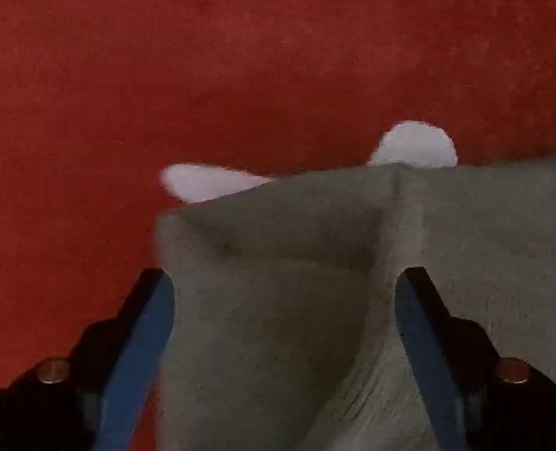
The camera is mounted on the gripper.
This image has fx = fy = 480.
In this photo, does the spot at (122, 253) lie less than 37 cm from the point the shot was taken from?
Yes.
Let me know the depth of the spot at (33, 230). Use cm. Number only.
20.1
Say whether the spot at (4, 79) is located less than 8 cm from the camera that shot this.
No.
